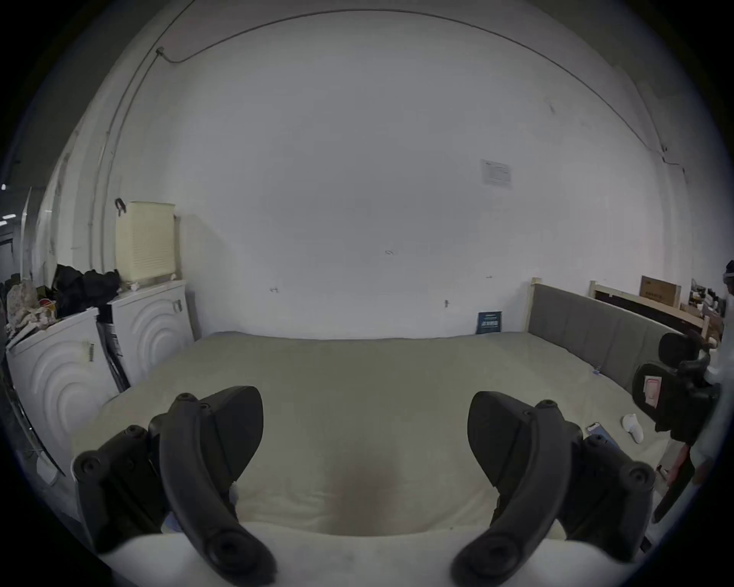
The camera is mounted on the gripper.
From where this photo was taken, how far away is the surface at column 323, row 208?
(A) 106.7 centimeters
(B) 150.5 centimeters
A
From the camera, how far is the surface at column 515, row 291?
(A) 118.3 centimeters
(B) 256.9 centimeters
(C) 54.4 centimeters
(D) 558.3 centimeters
A
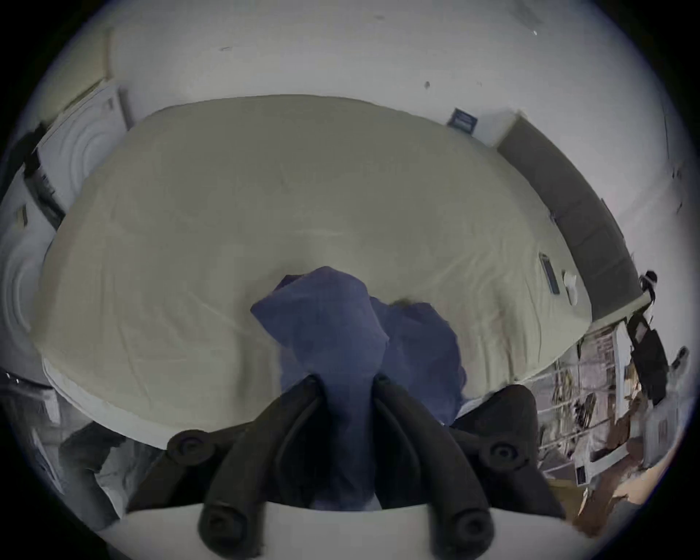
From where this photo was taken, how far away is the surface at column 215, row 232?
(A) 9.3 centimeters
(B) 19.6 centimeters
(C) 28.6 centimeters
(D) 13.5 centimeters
C
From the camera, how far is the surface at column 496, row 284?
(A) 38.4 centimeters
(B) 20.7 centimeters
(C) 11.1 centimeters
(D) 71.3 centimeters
A
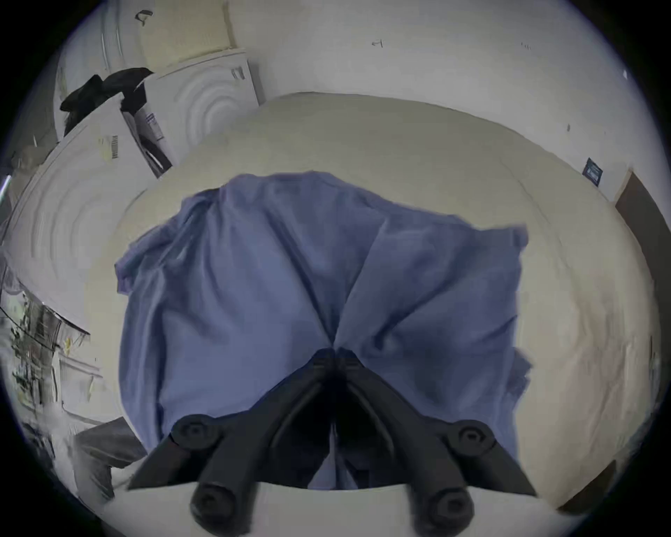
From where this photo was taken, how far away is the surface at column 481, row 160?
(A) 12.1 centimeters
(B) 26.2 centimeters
B
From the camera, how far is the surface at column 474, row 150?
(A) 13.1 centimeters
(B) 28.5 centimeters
B
